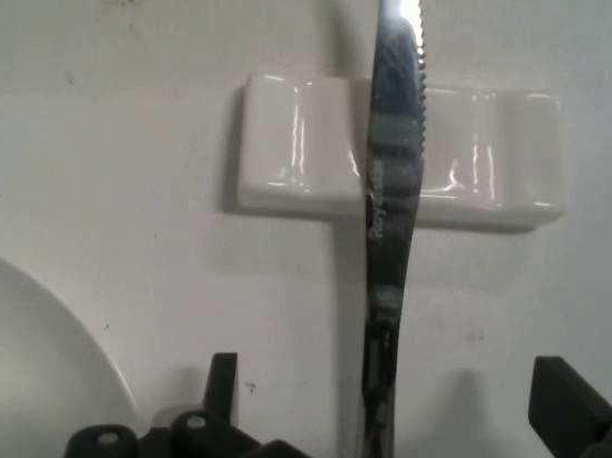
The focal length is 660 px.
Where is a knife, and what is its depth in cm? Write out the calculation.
Location: (392, 220)
Opposite edges: (366, 238), (410, 239)
Size in pixels = √((410 − 366)² + (239 − 238)²) = 44 px
Real size ≈ 1.3 cm
Depth = focal length × real size ÷ size in pixels = 660 × 1.3 ÷ 44 = 19.5 cm
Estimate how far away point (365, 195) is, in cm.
20.4
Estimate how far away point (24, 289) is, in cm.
19.0
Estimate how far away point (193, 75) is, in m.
0.223
